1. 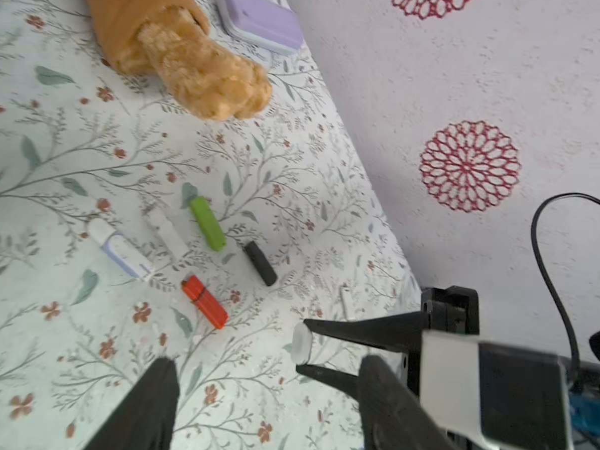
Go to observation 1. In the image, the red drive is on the left.
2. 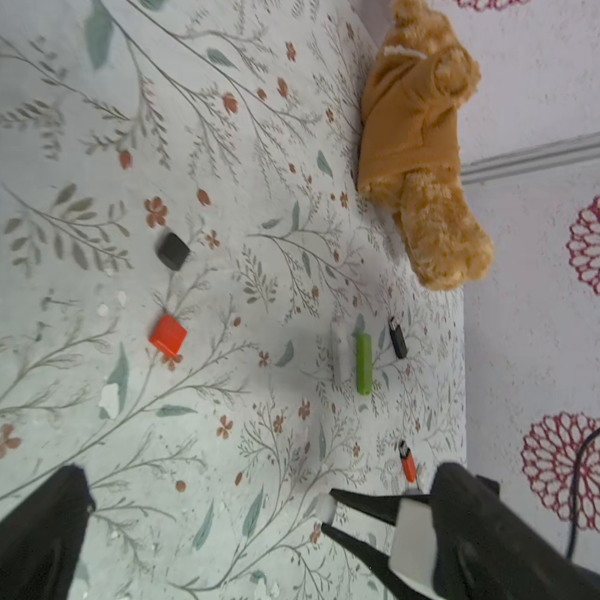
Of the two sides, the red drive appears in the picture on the right.
